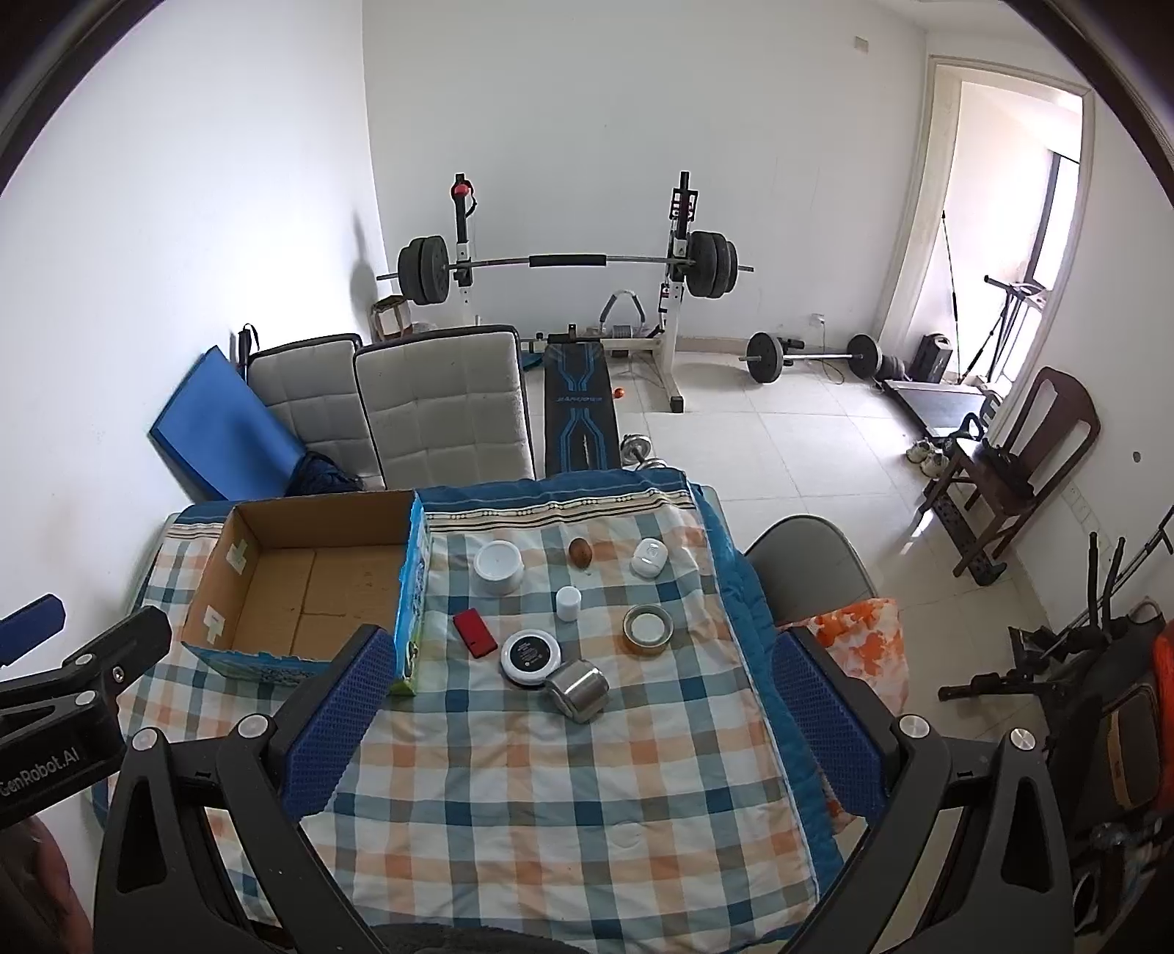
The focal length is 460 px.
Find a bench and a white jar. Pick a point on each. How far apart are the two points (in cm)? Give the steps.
Bench: pixel (580, 412), depth ≈ 183.9 cm
White jar: pixel (500, 567), depth ≈ 60.8 cm
Difference in the image plane ≈ 46.2 cm
Depth difference = 183.9 - 60.8 = 123.1 cm
Distance = sqrt(difference in the image plane^2 + depth difference^2) = sqrt(46.2^2 + 123.1^2) = 131.5 cm
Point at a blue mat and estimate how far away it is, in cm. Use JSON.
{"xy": [221, 434], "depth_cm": 84.5}
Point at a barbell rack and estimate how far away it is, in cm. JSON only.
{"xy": [573, 261], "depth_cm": 177.6}
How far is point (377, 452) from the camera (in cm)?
106.5
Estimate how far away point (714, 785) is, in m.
0.427
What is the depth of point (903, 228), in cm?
185.1
